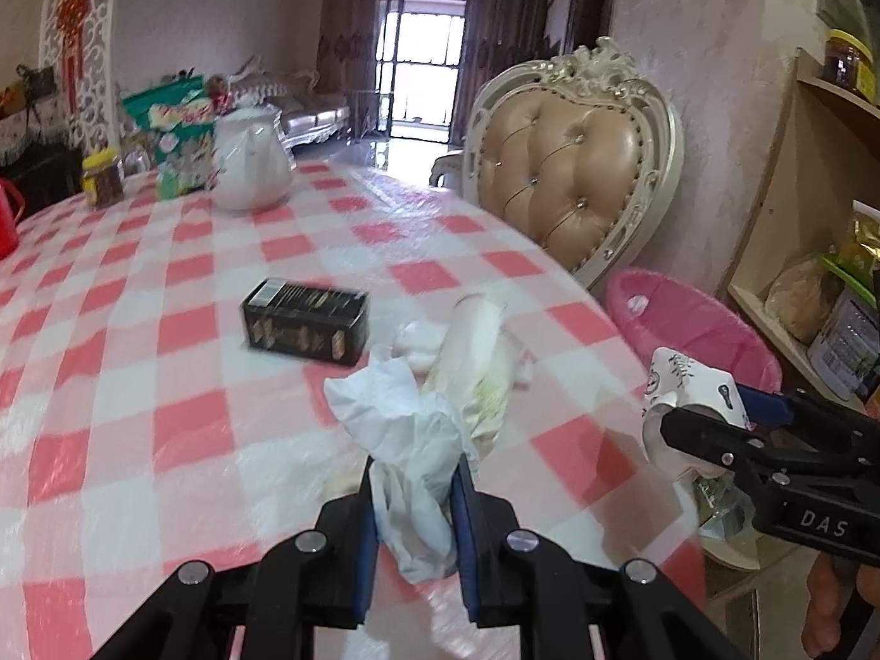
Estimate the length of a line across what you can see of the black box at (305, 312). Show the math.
Actual size ≈ 5.2 cm
Endpoints: (299, 357), (309, 285)
Size in the image = √((309 - 299)² + (357 - 285)²) = 73 px
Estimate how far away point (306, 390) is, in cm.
25.0
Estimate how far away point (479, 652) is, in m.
0.141
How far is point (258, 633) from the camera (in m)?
0.048
